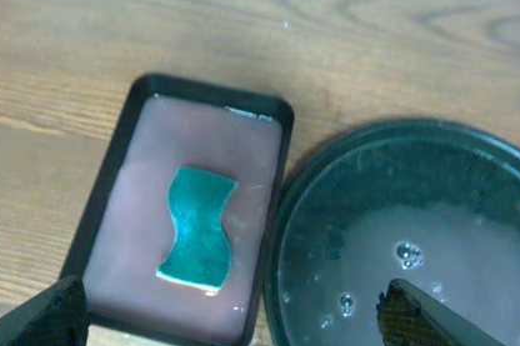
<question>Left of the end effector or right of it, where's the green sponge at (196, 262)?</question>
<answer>left</answer>
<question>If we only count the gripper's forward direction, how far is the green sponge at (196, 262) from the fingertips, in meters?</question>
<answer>roughly 0.240 m</answer>
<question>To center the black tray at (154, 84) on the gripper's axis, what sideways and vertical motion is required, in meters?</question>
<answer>left by 0.095 m / down by 0.065 m</answer>
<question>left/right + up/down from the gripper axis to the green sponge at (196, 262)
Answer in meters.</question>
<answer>left by 0.036 m / down by 0.197 m</answer>
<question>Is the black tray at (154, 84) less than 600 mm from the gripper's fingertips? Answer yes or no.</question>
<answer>yes</answer>
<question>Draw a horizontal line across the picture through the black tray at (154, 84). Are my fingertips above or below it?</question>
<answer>below</answer>
